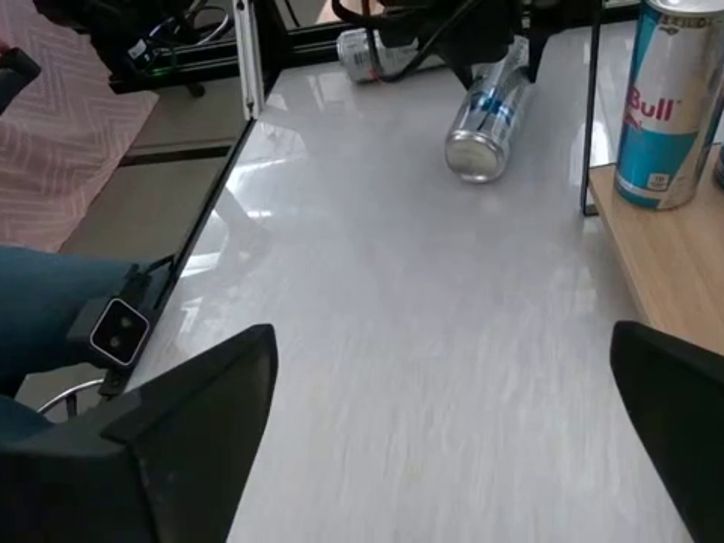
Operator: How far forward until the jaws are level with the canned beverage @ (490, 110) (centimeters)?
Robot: 35.5 centimeters or so.
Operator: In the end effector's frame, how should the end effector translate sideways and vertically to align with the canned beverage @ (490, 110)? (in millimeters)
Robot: Move the gripper 69 millimeters to the right and 37 millimeters up.
